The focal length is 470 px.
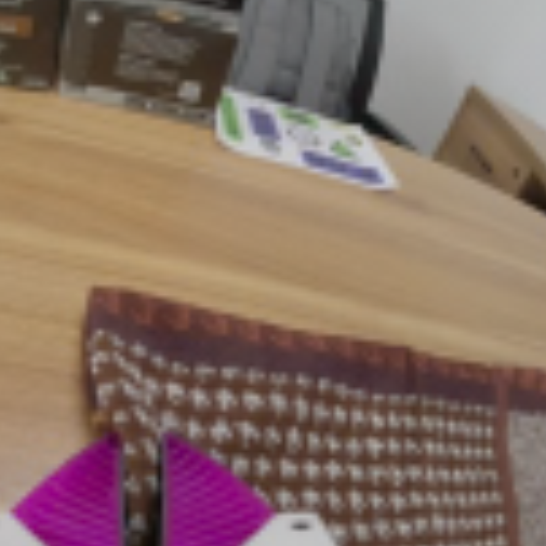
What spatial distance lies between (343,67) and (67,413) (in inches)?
35.79

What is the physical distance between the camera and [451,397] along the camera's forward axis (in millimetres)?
282

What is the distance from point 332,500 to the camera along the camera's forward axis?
19.7 centimetres

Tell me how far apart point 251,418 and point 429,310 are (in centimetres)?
19.7

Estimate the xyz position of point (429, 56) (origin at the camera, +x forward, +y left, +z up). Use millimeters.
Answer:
(1569, -633, 775)

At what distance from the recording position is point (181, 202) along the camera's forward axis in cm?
32.6

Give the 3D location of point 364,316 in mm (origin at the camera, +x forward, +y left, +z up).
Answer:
(320, -64, -29)

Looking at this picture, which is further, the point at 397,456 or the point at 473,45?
the point at 473,45

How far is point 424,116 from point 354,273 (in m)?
1.609

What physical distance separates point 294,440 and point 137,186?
205mm

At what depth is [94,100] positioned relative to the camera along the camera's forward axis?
378mm

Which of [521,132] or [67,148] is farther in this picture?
[521,132]

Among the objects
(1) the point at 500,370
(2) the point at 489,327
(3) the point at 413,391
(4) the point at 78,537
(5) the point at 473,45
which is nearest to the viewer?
(4) the point at 78,537

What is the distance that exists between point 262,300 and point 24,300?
14.0 centimetres

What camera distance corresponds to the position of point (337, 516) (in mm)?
191

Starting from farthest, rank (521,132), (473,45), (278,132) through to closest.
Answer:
(473,45) > (521,132) > (278,132)

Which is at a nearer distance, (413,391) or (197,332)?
(197,332)

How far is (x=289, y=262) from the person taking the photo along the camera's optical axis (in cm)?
32.6

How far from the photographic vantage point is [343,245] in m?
0.368

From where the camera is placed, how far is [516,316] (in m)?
0.414

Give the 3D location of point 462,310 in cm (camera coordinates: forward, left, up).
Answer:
(37.7, -16.3, -3.2)

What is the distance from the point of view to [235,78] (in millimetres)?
809

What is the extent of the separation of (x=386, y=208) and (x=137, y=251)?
0.259 metres
